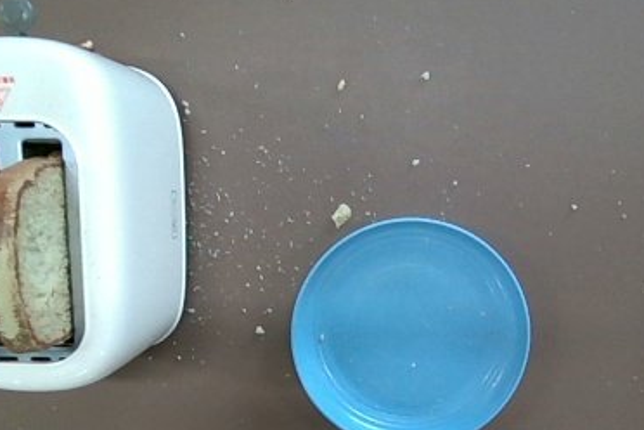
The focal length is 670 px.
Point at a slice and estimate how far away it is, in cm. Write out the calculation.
Pixel: (26, 254)
Opposite edges: (20, 164), (31, 351)
Size in pixels = √((31 - 20)² + (351 - 164)²) = 187 px
Real size ≈ 10.3 cm
Distance = focal length × real size / size in pixels = 670 × 10.3 / 187 = 36.9 cm
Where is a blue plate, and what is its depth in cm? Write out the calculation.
Pixel: (411, 332)
Opposite edges: (328, 417), (494, 250)
Size in pixels = √((494 - 328)² + (417 - 250)²) = 235 px
Real size ≈ 19.7 cm
Distance = focal length × real size / size in pixels = 670 × 19.7 / 235 = 56.2 cm
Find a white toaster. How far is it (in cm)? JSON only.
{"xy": [7, 101], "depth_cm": 39.8}
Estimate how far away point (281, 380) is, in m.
0.591
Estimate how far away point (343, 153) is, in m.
0.554
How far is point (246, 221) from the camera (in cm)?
56.7
